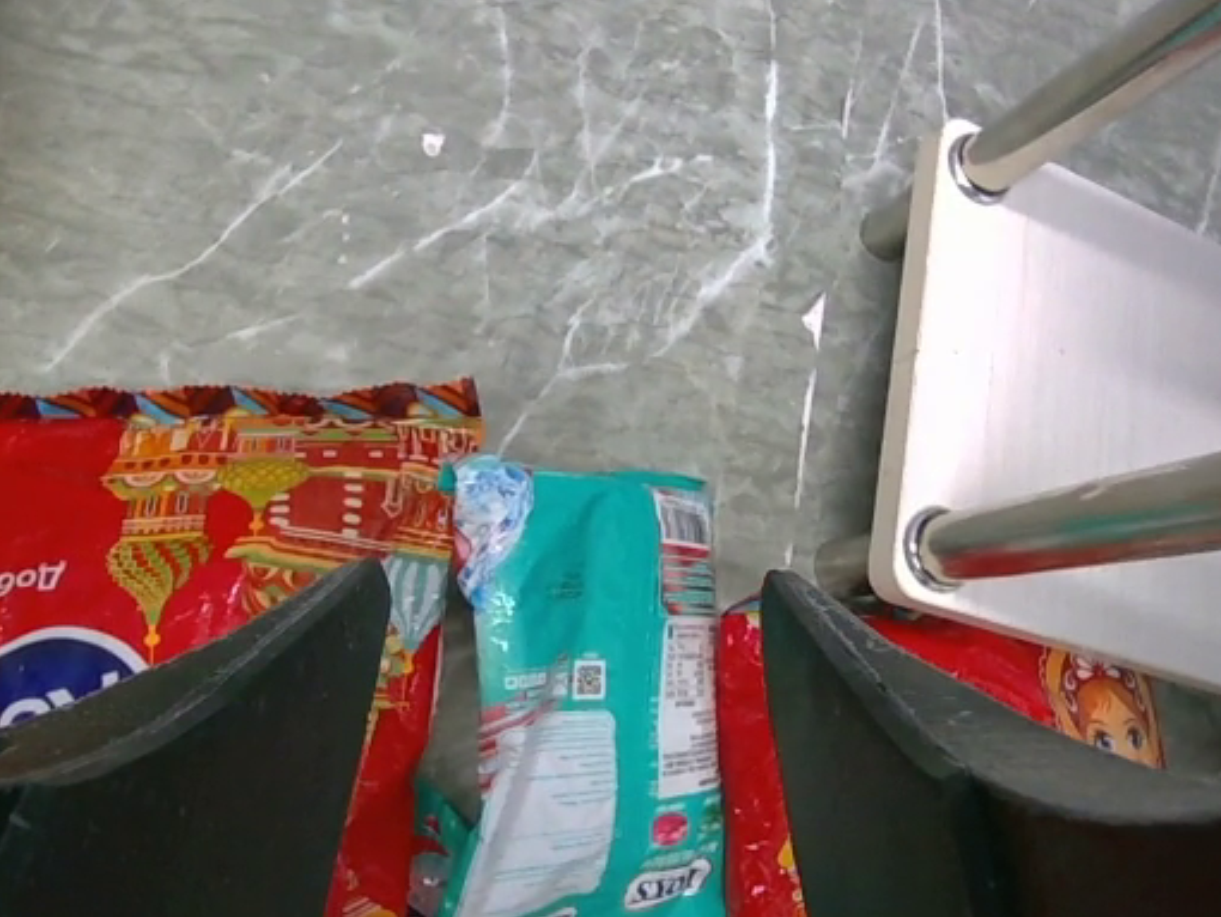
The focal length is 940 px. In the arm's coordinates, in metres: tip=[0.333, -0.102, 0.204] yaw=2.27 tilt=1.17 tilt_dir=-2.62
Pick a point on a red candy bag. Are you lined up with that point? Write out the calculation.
Red candy bag: at (53, 544)
Going straight down, the gripper lands at: (412, 643)
Offset right in the image ~ -0.092 m
Offset up in the image ~ 0.020 m
Image right, in the arm's axes = (cos(yaw), sin(yaw)) = (cos(2.27), sin(2.27)) = (-0.644, 0.765)
Image up, in the arm's axes = (-sin(yaw), cos(yaw)) = (-0.765, -0.644)
Move = offset right * image right + offset up * image up = -0.092 * (-0.644, 0.765) + 0.020 * (-0.765, -0.644) = (0.044, -0.083) m
New position = tip + move = (0.333, -0.102) + (0.044, -0.083) = (0.377, -0.185) m
Length of the move = sqrt(0.044**2 + (-0.083)**2) = 0.094 m
Lined up (within 0.02 m)? 0.094 >= 0.02, so no
